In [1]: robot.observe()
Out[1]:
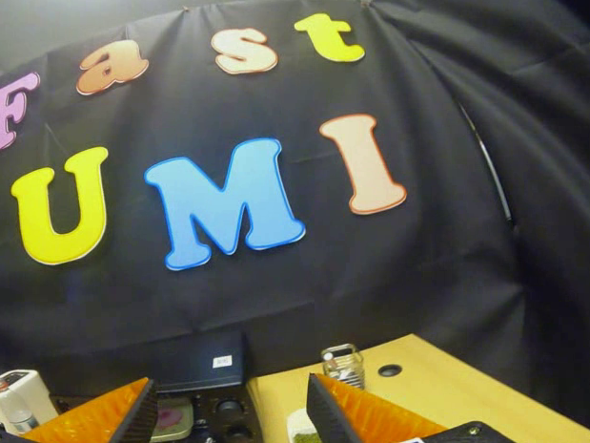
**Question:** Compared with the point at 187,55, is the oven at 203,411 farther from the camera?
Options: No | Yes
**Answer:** No

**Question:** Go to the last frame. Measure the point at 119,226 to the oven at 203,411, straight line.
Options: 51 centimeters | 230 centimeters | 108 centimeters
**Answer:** 51 centimeters

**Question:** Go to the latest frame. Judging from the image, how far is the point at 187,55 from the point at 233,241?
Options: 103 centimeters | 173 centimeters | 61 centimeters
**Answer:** 61 centimeters

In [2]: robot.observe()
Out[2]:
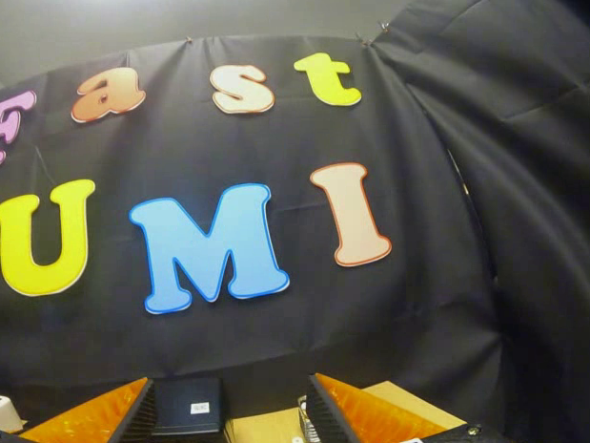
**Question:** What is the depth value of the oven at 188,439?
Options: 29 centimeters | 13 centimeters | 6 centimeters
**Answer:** 29 centimeters

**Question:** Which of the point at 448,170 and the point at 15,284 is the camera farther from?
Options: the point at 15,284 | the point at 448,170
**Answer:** the point at 448,170

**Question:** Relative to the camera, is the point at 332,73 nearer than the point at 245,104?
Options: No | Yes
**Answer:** No

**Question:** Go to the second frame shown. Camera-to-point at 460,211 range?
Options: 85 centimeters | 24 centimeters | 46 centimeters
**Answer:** 85 centimeters

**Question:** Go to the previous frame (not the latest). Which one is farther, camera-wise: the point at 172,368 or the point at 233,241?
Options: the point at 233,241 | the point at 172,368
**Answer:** the point at 233,241

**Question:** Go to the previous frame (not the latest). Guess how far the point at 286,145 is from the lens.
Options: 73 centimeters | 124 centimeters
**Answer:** 73 centimeters

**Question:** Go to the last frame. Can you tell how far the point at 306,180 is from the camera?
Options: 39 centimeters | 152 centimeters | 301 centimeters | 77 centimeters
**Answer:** 77 centimeters

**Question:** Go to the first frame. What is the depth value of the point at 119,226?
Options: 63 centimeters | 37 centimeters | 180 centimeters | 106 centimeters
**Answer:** 63 centimeters

